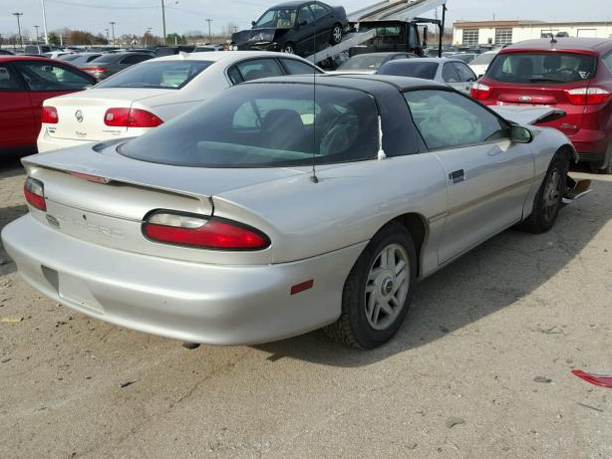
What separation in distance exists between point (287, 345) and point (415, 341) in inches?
28.3

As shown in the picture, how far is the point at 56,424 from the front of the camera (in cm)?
275

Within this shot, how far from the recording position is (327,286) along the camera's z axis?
9.65 ft

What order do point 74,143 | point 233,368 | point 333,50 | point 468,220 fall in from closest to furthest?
point 233,368, point 468,220, point 74,143, point 333,50

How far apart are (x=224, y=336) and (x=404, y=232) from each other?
126 centimetres

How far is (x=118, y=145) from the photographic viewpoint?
12.3 ft

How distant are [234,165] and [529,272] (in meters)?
2.59

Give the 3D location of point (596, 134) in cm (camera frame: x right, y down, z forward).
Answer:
(348, -113, 754)

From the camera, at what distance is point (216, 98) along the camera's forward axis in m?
4.01

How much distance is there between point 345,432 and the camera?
2.69 meters

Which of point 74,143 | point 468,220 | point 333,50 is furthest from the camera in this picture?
point 333,50

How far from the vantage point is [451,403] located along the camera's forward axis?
2.91m

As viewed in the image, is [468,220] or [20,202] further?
[20,202]

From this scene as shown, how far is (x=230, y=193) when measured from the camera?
2694 mm

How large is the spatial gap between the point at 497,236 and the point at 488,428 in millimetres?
2990

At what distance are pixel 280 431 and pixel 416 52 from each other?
18452 millimetres

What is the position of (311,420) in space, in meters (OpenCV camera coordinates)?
(0.02, 0.85, 2.78)

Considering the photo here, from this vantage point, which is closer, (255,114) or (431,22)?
(255,114)

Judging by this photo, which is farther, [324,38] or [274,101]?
[324,38]

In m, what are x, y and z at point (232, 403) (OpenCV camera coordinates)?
(-0.34, 0.81, 2.91)

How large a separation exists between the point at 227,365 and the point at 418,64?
9.49m

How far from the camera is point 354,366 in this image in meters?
3.24

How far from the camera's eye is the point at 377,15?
754 inches
